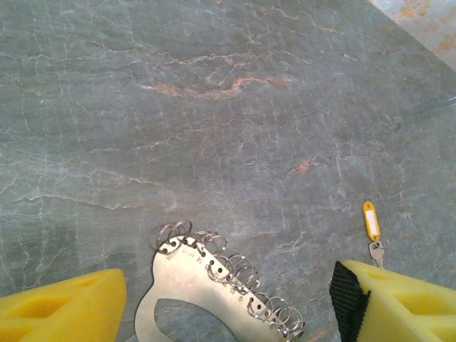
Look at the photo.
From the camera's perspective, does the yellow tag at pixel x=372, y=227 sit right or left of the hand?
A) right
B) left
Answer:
A) right
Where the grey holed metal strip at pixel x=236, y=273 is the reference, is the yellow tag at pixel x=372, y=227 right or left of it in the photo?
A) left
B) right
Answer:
B) right
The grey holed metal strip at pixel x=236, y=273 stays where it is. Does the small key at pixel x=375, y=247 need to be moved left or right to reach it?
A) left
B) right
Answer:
A) left
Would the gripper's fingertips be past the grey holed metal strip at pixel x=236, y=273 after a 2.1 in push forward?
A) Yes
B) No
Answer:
B) No
